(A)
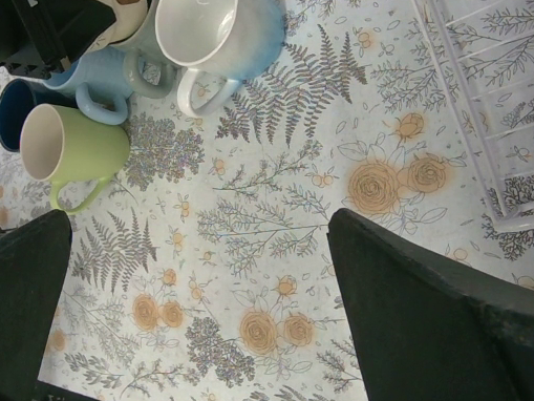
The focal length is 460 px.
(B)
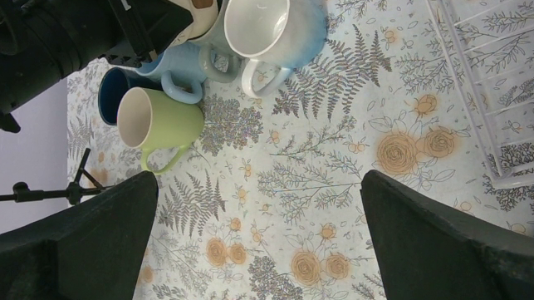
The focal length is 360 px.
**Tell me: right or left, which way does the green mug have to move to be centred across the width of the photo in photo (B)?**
Right.

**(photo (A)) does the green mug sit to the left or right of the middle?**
Left.

